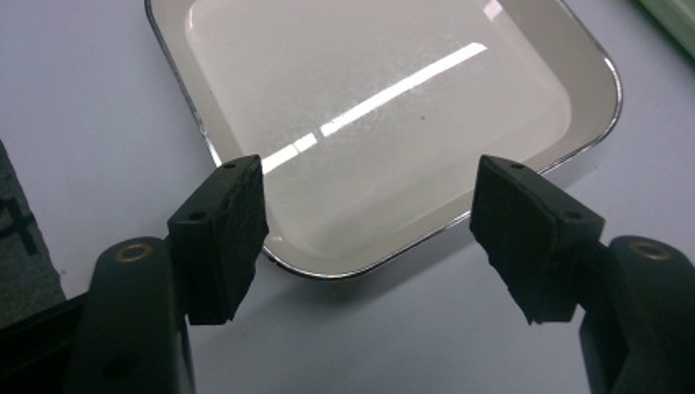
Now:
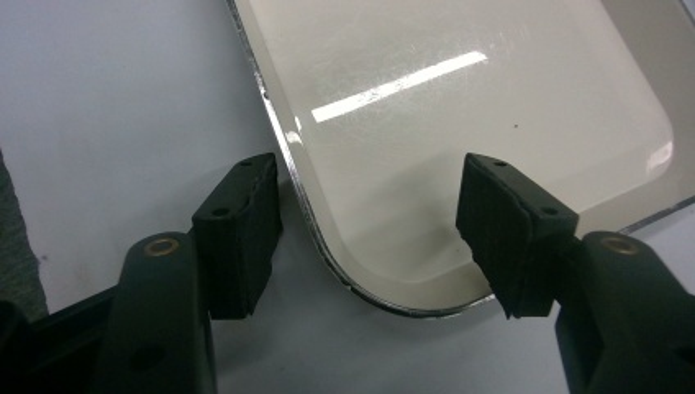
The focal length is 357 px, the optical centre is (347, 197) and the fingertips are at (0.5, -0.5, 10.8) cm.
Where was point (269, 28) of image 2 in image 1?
[212, 74]
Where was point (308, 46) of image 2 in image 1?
[244, 85]
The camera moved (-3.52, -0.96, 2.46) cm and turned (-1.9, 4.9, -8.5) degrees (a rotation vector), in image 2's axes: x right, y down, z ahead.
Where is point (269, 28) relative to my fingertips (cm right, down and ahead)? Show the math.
Same point in image 1: (212, 74)
Lens distortion: small
With the camera's turn undone = (212, 74) rotated by (1.9, -4.9, 8.5) degrees = (196, 34)
Disparity in x = 196 - 269 = -73 px
Pixels from centre = 196 - 347 = -151 px
Depth = (focal length · move right - pixels from centre · move ahead) / disparity = (357 · (-3.52) - (-151) · 2.46) / (-73) = (-1256.64 - (-371.46)) / (-73) = -885.18 / (-73) = 12.1 cm
Right of the camera = (x - centre x) · depth / focal length = (269 - 347) · 12.1 / 357 = -2.6 cm
Down from the camera = (y - centre y) · depth / focal length = (28 - 197) · 12.1 / 357 = -5.7 cm
Offset = (right, down, depth) - fingertips = (-2.6, -5.7, 12.1) - (0.5, -0.5, 10.8) = (-3.1, -5.2, 1.3) cm
Is that point where the fingertips would close? no
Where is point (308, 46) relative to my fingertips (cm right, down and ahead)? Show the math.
Same point in image 1: (244, 85)
Lens distortion: small
With the camera's turn undone = (244, 85) rotated by (1.9, -4.9, 8.5) degrees = (228, 52)
Disparity in x = 228 - 308 = -80 px
Pixels from centre = 228 - 347 = -119 px
Depth = (focal length · move right - pixels from centre · move ahead) / disparity = (357 · (-3.52) - (-119) · 2.46) / (-80) = (-1256.64 - (-292.74)) / (-80) = -963.9 / (-80) = 12.0 cm
Right of the camera = (x - centre x) · depth / focal length = (308 - 347) · 12.0 / 357 = -1.3 cm
Down from the camera = (y - centre y) · depth / focal length = (46 - 197) · 12.0 / 357 = -5.1 cm
Offset = (right, down, depth) - fingertips = (-1.3, -5.1, 12.0) - (0.5, -0.5, 10.8) = (-1.8, -4.6, 1.2) cm
Is that point where the fingertips would close? no
